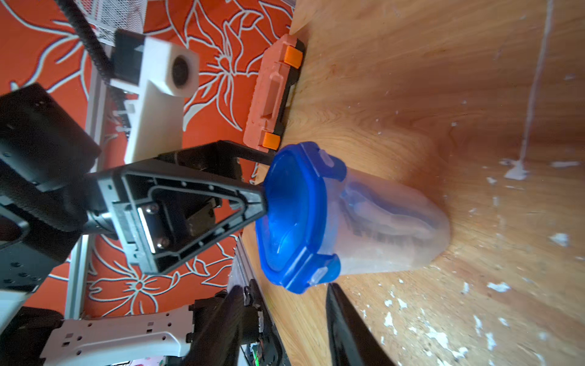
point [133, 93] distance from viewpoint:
0.139m
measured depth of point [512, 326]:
0.135m
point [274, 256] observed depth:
0.130m
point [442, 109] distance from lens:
0.195m
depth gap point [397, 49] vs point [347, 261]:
0.128m
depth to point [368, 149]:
0.268m
